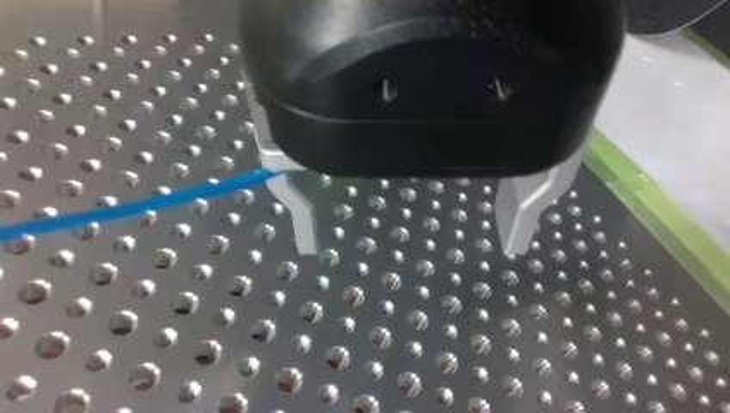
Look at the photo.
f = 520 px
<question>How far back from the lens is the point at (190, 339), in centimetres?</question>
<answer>about 17.5 cm</answer>
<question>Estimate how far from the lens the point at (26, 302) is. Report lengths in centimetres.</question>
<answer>about 16.6 cm</answer>
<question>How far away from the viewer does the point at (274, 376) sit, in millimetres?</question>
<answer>about 177 mm</answer>
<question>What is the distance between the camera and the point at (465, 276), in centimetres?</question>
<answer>about 23.9 cm</answer>
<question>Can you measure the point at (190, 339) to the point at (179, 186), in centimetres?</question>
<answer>about 6.9 cm</answer>
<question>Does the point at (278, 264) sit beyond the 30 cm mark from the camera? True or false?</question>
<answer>false</answer>
